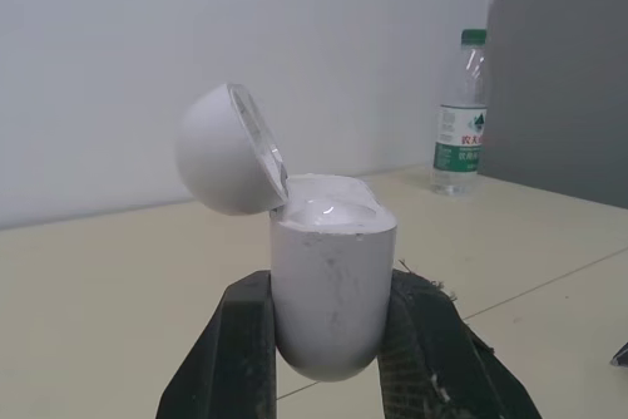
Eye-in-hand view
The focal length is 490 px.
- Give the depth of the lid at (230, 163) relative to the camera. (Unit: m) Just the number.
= 0.074
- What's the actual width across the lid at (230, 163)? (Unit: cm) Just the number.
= 1.6
